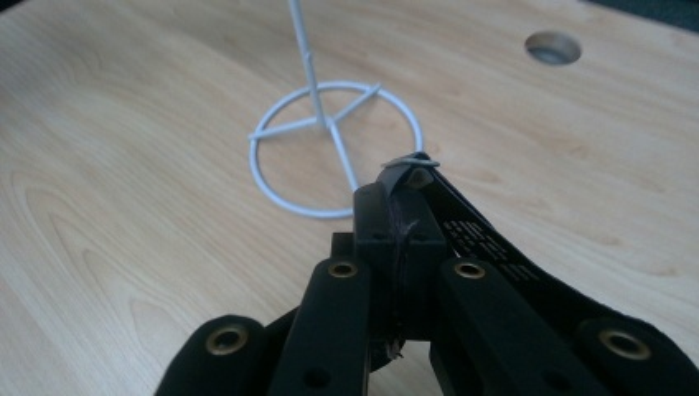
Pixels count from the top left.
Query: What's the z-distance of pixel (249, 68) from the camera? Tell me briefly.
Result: Depth: 345 millimetres.
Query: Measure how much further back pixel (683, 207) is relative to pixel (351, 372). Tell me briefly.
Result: That's about 196 millimetres.
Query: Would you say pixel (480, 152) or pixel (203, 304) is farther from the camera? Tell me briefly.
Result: My answer is pixel (480, 152).
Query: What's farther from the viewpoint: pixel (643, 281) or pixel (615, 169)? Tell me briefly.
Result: That would be pixel (615, 169).
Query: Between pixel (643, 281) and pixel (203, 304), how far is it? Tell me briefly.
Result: It's about 279 millimetres.
